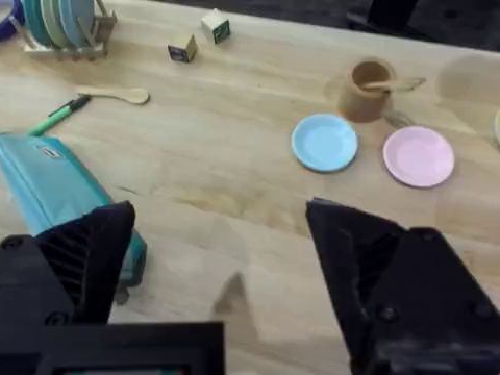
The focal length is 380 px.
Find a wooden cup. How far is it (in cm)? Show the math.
Pixel: (363, 102)
Endpoints: (355, 121), (377, 59)
Size in pixels = √((377 − 355)² + (121 − 59)²) = 66 px
Physical size ≈ 7.7 cm
Distance = focal length × physical size ÷ size in pixels = 380 × 7.7 ÷ 66 = 44.3 cm
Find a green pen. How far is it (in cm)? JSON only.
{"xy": [73, 105], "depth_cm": 54.0}
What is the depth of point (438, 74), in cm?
50.4
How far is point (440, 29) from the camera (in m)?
1.564
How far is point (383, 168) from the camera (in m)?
0.462
